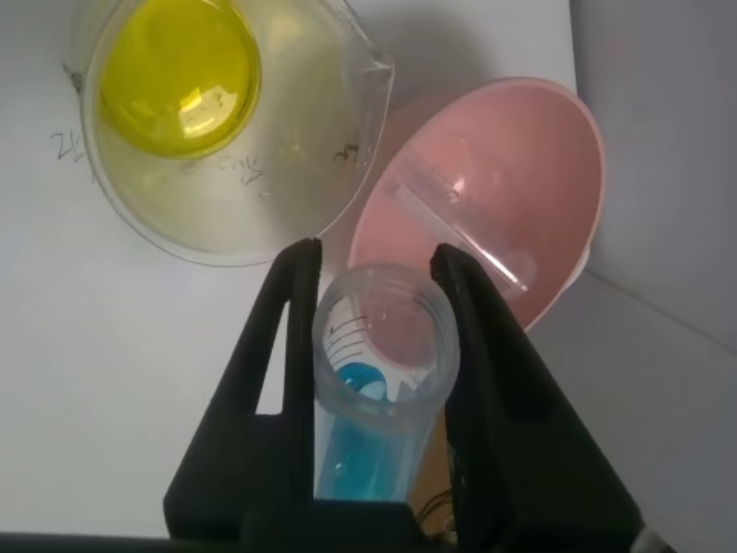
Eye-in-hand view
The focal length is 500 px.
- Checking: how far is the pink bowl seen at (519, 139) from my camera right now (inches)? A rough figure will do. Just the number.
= 10
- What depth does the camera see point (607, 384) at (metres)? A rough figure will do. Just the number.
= 0.45
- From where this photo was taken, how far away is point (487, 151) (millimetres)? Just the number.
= 274
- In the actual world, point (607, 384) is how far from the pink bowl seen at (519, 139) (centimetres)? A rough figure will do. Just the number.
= 28
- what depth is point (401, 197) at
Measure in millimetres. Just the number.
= 279
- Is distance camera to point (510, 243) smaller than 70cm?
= yes
